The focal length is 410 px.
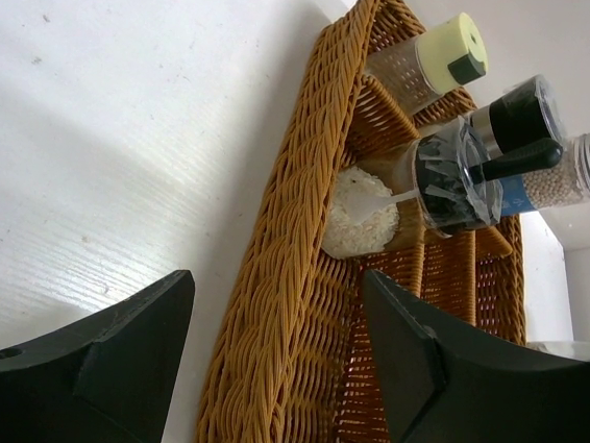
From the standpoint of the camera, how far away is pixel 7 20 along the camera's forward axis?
184mm

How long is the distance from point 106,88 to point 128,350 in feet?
0.55

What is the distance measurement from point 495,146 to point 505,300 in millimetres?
164

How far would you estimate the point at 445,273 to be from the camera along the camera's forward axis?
36.2 cm

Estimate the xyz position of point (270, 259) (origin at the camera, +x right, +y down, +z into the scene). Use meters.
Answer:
(-0.014, 0.021, 0.226)

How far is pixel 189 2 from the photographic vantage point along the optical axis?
0.27 metres

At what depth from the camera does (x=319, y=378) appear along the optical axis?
0.26m

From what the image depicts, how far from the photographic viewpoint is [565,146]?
1.057ft

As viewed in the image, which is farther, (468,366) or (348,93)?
(348,93)

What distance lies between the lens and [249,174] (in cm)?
26.7

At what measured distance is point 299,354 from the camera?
0.835ft

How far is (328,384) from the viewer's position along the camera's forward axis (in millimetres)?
263

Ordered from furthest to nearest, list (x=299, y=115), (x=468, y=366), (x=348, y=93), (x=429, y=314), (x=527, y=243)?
1. (x=527, y=243)
2. (x=299, y=115)
3. (x=348, y=93)
4. (x=429, y=314)
5. (x=468, y=366)

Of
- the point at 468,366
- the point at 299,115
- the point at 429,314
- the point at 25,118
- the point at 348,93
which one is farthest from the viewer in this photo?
the point at 299,115

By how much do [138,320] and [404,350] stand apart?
6.4cm

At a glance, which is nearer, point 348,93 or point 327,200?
point 327,200

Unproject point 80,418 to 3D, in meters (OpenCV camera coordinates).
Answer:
(-0.038, 0.035, 0.069)

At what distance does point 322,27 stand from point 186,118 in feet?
0.64

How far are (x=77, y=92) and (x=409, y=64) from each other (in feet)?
0.73

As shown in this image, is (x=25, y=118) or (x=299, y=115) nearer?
(x=25, y=118)

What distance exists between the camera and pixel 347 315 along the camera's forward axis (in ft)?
0.94

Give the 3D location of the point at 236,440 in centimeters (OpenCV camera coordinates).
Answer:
(-2.5, 9.4, 17.1)

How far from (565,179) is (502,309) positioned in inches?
5.35
